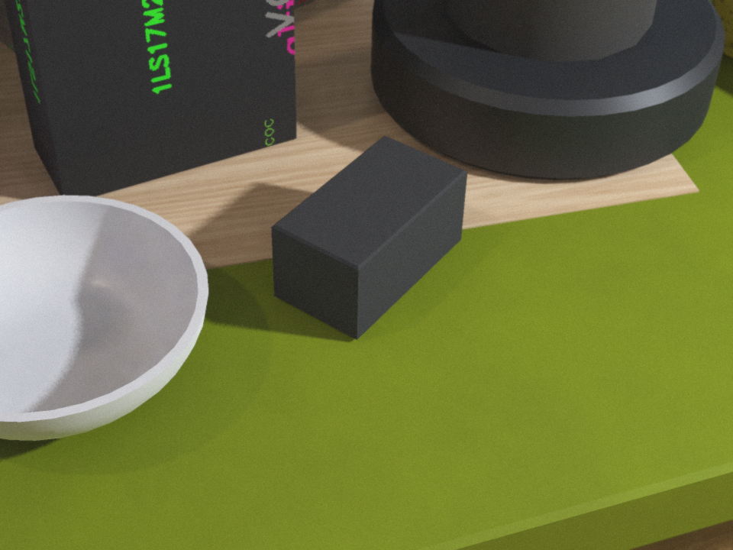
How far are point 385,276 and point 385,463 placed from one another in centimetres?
6.2

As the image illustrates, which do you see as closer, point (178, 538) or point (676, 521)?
point (178, 538)

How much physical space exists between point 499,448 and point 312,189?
0.432 feet

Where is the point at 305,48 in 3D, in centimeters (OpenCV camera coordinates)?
(-2.5, -9.5, 50.7)

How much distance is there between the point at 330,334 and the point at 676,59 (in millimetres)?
168

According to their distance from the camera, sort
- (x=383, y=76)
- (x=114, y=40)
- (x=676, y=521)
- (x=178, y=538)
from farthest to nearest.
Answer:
(x=383, y=76), (x=114, y=40), (x=676, y=521), (x=178, y=538)

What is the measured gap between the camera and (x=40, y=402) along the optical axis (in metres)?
0.354

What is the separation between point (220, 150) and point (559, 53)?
12.8 cm

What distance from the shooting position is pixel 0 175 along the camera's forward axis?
1.441 feet

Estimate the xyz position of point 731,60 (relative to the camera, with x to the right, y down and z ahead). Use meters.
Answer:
(0.153, -0.090, 0.507)

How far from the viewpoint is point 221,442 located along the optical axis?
13.78 inches

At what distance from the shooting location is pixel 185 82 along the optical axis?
418mm

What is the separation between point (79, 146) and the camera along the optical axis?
41.4 centimetres

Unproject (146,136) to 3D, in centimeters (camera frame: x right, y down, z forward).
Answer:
(-7.7, -4.9, 42.5)

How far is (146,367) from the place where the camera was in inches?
14.26

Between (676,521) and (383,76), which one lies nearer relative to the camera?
(676,521)

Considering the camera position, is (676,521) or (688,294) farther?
(688,294)

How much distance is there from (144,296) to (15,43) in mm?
106

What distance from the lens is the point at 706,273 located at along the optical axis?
0.408m

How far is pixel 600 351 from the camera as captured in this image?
380 mm

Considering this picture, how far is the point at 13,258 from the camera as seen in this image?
0.385 metres

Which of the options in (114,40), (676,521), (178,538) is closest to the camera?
(178,538)

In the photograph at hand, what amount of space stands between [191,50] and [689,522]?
222mm
